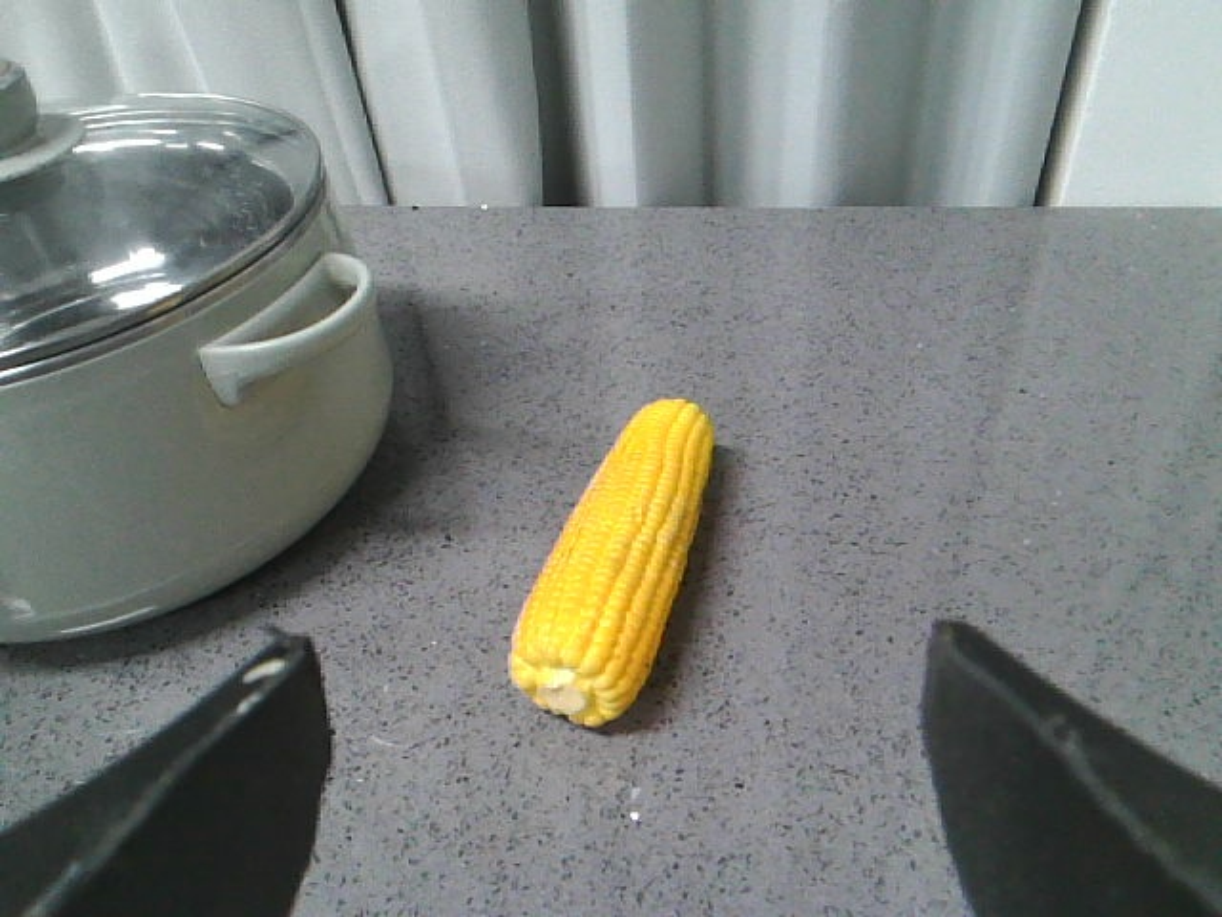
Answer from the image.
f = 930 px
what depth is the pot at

31.2 cm

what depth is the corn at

31.4 cm

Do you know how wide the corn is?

4.8 cm

